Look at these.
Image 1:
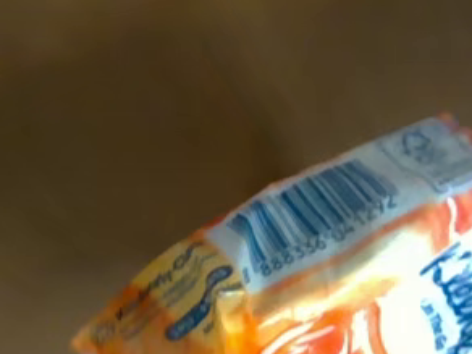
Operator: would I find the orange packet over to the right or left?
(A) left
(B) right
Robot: (B)
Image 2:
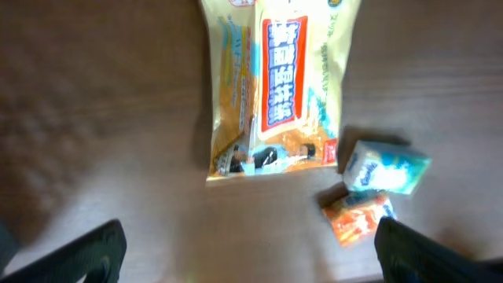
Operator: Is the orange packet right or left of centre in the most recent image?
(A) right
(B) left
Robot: (A)
